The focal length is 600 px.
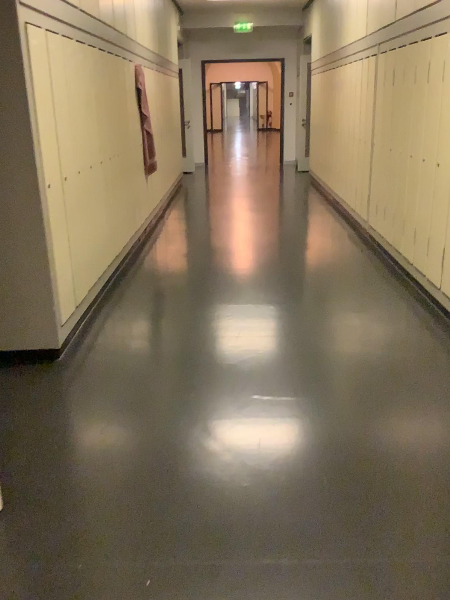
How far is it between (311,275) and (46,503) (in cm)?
308

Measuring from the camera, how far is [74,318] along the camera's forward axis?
3.73 metres

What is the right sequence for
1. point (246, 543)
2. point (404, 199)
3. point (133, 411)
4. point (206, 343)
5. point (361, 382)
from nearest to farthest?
point (246, 543) → point (133, 411) → point (361, 382) → point (206, 343) → point (404, 199)

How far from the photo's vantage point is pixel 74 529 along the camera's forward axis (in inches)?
80.8

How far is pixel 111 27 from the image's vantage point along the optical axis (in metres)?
4.58

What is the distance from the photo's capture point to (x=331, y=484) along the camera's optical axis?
226 cm

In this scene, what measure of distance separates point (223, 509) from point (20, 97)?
2.17m

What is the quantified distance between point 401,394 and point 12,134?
2325 millimetres

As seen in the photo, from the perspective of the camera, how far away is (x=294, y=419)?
2727 millimetres

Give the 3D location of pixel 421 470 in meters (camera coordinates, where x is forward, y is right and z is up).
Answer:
(2.33, 0.77, -0.67)

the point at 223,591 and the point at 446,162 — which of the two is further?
the point at 446,162

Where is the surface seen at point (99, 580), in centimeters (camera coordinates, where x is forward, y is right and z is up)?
(183, -38, -85)

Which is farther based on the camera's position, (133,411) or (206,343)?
(206,343)

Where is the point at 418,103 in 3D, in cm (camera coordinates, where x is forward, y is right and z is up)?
(428, 139, 141)

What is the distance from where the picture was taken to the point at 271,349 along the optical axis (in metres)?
3.47

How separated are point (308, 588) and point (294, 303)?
255 cm

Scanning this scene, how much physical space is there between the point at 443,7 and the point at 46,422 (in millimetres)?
3320

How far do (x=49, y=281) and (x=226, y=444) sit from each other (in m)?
1.41

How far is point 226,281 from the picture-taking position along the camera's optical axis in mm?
4710

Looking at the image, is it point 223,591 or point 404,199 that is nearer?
point 223,591

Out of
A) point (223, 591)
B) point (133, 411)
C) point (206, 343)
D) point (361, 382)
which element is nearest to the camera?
point (223, 591)

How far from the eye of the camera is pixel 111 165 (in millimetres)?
4728

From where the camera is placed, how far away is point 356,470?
92.4 inches
